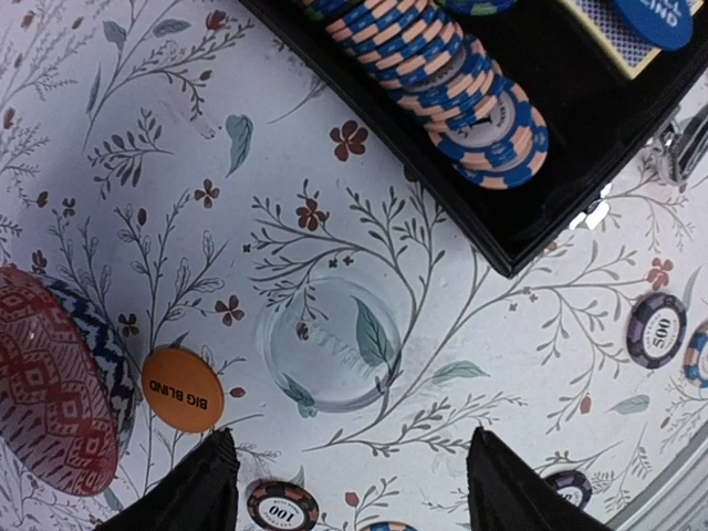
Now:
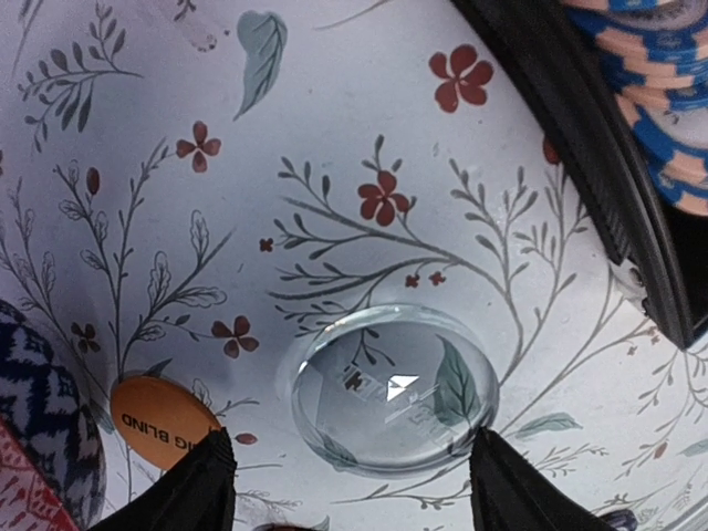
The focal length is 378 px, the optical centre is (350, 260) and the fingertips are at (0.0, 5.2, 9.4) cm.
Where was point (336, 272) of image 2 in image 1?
[288, 261]
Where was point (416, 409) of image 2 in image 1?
[347, 352]
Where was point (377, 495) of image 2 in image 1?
[336, 440]
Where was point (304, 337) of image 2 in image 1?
[272, 306]
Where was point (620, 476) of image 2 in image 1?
[550, 429]
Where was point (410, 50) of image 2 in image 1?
[319, 128]
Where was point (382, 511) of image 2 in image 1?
[343, 459]
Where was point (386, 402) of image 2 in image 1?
[326, 347]
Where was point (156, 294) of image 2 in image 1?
[180, 286]
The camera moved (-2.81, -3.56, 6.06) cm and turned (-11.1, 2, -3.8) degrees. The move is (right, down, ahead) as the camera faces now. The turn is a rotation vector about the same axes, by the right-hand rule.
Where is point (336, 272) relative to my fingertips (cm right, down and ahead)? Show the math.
In image 1: (288, 261)
Lens distortion: small
With the camera's turn undone = (288, 261) rotated by (11.1, -2, 3.8) degrees = (276, 182)
Parallax in y = 182 − 272 = -90 px
Pixels from centre = 182 − 260 = -78 px
Depth = (focal length × move down − pixels from centre × move ahead) / parallax = (378 × (-3.56) − (-78) × 6.06) / (-90) = (-1345.68 − (-472.68)) / (-90) = -873 / (-90) = 9.7 cm
Right of the camera = (x − centre x) × depth / focal length = (336 − 350) × 9.7 / 378 = -0.4 cm
Down from the camera = (y − centre y) × depth / focal length = (272 − 260) × 9.7 / 378 = 0.3 cm
Offset = (right, down, depth) − fingertips = (-0.4, 0.3, 9.7) − (0.0, 5.2, 9.4) = (-0.4, -4.9, 0.3) cm
Would the fingertips close on that exact spot? no
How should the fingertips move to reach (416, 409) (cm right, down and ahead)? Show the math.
In image 1: (347, 352)
Lens distortion: small
With the camera's turn undone = (347, 352) rotated by (11.1, -2, 3.8) degrees = (330, 276)
Parallax in y = 276 − 409 = -133 px
Pixels from centre = 276 − 260 = 16 px
Depth = (focal length × move down − pixels from centre × move ahead) / parallax = (378 × (-3.56) − 16 × 6.06) / (-133) = (-1345.68 − 96.96) / (-133) = -1442.64 / (-133) = 10.8 cm
Right of the camera ≈ 2.0 cm
Down from the camera ≈ 4.6 cm
Offset = (right, down, depth) − fingertips = (2.0, 4.6, 10.8) − (0.0, 5.2, 9.4) = (2.0, -0.6, 1.4) cm
Would the fingertips close on that exact spot? no
